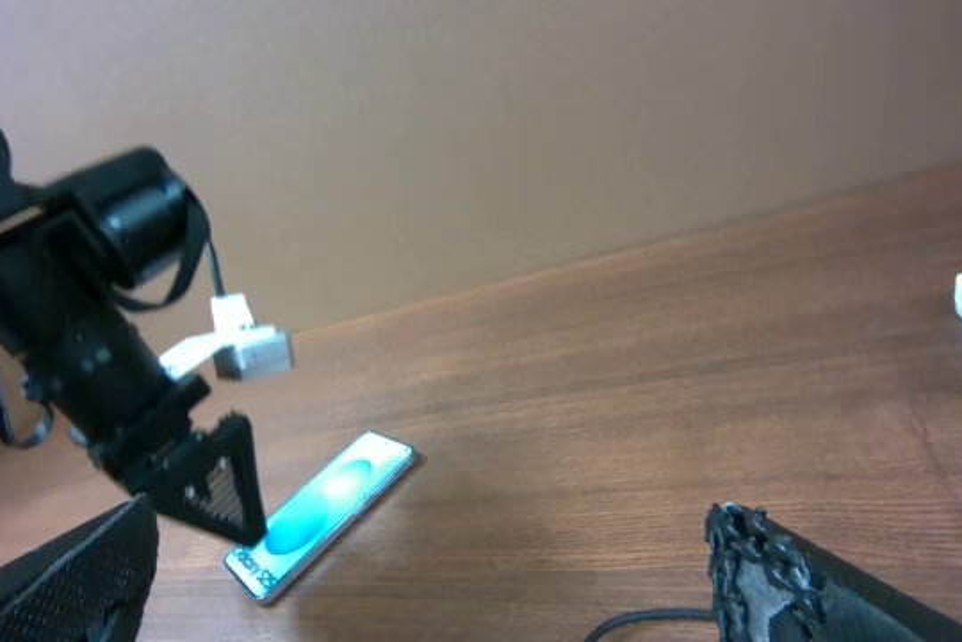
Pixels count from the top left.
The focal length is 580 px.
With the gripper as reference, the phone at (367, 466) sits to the left.
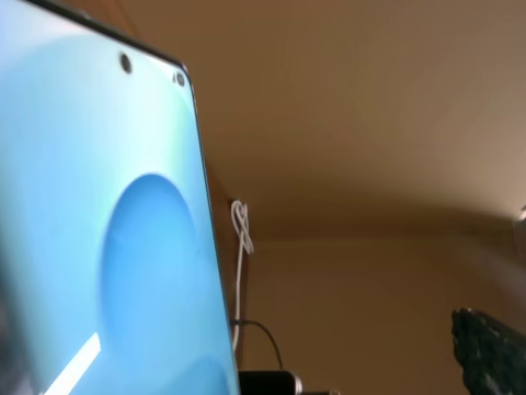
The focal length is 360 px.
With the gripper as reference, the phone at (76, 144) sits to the left.
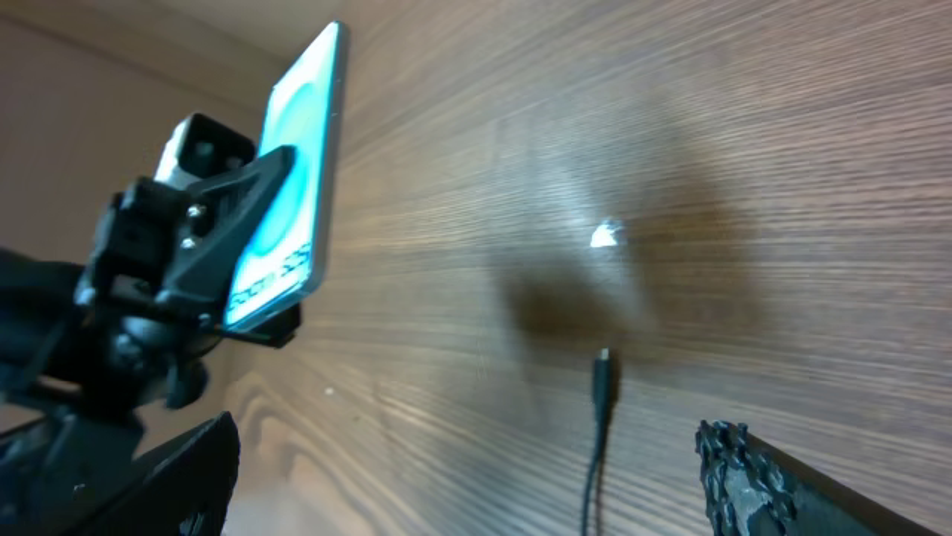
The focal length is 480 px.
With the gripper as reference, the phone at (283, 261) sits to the left.
